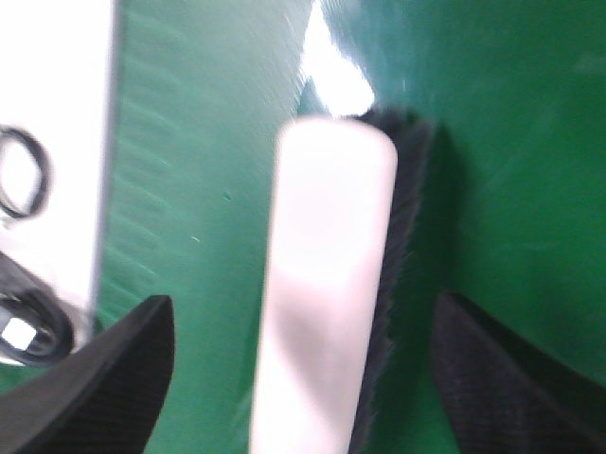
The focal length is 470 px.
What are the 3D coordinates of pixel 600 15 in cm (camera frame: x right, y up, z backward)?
(10.5, 7.0, -16.6)

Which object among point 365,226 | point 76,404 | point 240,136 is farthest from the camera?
point 240,136

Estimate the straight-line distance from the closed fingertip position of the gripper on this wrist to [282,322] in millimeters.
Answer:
48

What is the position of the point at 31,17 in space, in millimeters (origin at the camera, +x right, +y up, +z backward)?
(-147, 106, -256)

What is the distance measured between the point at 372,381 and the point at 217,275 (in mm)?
92

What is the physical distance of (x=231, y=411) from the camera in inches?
9.84

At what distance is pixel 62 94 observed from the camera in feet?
0.845

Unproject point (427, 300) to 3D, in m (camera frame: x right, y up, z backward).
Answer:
(0.055, -0.038, -0.206)

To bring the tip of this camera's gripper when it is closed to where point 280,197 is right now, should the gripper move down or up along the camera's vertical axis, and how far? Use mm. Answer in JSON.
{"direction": "up", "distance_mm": 35}

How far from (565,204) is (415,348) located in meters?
0.087

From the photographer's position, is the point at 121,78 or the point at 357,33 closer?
the point at 357,33

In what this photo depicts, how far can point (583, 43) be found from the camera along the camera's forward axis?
17.0 cm

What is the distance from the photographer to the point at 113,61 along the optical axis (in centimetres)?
24.3

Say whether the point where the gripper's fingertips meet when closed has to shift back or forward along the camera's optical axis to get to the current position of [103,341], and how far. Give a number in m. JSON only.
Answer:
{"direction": "back", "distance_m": 0.021}

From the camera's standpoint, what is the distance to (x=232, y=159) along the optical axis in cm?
22.9

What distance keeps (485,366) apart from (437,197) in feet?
0.339

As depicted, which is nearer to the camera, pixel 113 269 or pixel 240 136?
pixel 240 136

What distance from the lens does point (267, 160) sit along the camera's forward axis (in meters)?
0.222

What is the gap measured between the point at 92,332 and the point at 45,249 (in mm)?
56

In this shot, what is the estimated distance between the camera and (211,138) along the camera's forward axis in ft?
0.758

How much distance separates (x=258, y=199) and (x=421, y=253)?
0.264 ft

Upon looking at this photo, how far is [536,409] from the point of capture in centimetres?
8.3

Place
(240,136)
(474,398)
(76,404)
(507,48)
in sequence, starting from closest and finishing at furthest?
(76,404), (474,398), (507,48), (240,136)

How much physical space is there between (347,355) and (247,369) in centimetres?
9.8

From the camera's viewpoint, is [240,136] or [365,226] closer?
[365,226]

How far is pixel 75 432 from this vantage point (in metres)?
0.082

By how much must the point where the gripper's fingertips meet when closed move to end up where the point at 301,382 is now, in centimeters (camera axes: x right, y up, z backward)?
(0.0, -3.1, -4.8)
